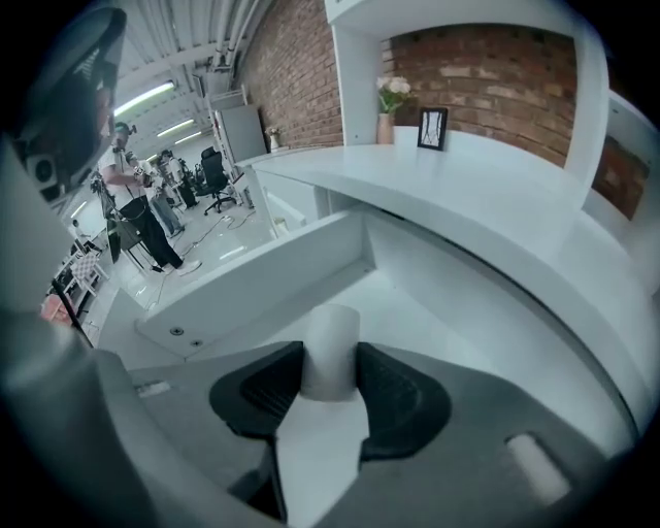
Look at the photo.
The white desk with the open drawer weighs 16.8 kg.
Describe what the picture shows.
A gripper with black fingers holds a white piece at an open drawer of a curved white desk, with a brick wall behind and people standing in a workspace to the left.
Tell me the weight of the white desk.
16.8 kg
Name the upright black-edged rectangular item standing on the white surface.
A picture frame
If I'm looking through this camera, how far away is the small white cylinder at pixel x=330, y=341, in mm?
around 100 mm
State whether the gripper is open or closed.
The gripper is closed around a white cylindrical piece.
